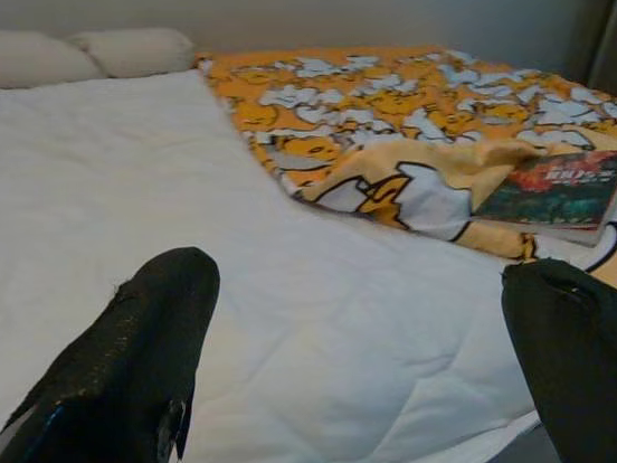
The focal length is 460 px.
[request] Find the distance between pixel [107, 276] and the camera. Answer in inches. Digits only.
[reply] 19.4
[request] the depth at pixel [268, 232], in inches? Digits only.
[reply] 22.2
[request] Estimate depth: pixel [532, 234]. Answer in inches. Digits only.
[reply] 19.9
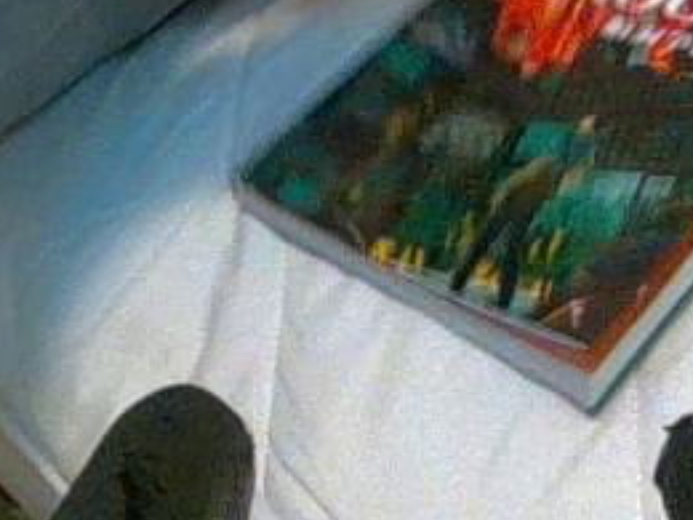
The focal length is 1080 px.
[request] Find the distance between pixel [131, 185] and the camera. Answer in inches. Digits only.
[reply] 15.2
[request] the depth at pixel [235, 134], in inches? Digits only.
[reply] 14.9
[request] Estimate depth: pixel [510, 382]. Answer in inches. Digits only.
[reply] 11.4
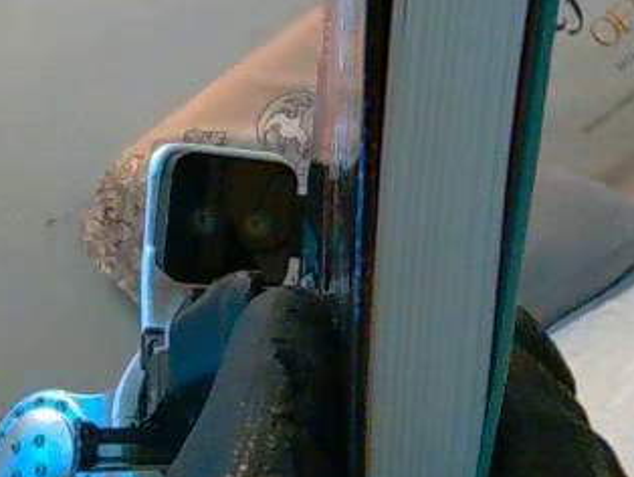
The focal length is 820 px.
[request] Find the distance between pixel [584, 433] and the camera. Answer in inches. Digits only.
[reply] 2.7
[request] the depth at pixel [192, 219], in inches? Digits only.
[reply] 10.4
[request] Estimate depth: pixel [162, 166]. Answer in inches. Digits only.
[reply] 10.3
